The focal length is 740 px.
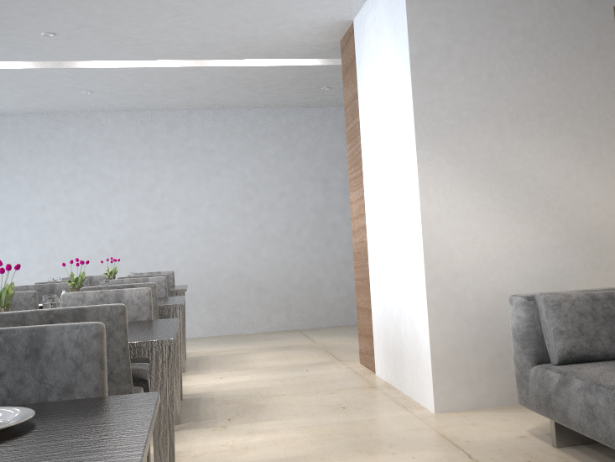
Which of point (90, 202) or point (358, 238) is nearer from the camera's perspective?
point (358, 238)

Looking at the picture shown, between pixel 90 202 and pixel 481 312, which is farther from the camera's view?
pixel 90 202

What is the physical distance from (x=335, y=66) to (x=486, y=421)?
12.6 feet

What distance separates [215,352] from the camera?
6.90 meters

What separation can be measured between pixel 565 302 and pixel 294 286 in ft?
17.6

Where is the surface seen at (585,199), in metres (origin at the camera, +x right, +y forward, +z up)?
(1.55, 4.08, 0.17)

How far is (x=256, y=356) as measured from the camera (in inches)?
254

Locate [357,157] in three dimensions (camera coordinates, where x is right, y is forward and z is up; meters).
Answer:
(0.36, 5.41, 0.54)

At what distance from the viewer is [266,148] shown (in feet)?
27.5

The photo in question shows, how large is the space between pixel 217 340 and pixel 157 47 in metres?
3.30

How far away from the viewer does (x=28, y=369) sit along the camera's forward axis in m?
1.56

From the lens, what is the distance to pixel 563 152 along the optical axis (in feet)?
13.3

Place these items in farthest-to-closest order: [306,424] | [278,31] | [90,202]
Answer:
1. [90,202]
2. [278,31]
3. [306,424]

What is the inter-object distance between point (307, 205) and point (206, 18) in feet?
12.0

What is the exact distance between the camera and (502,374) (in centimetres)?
397

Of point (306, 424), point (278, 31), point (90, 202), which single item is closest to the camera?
point (306, 424)

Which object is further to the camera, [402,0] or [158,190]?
[158,190]

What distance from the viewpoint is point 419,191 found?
12.9 feet

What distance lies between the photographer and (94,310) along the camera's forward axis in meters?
2.18

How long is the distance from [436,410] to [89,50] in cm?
376

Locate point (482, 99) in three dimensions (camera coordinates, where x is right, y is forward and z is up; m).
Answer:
(0.97, 4.01, 0.72)

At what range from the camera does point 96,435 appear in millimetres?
1127

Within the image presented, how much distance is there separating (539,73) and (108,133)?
5.36m
